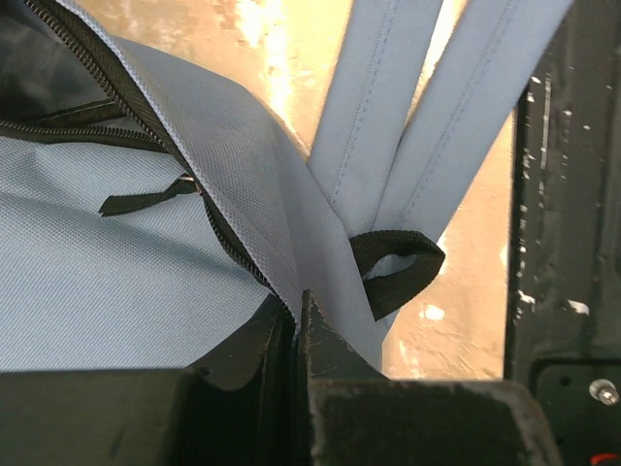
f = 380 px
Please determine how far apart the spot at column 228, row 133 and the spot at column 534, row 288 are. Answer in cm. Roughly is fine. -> 19 centimeters
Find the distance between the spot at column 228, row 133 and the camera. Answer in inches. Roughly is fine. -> 6 inches
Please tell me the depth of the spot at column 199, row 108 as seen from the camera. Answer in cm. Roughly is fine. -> 15 centimeters
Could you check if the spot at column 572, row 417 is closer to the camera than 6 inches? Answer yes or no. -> no
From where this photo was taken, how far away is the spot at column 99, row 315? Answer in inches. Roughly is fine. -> 6 inches
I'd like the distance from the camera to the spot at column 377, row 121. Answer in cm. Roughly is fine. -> 20 centimeters
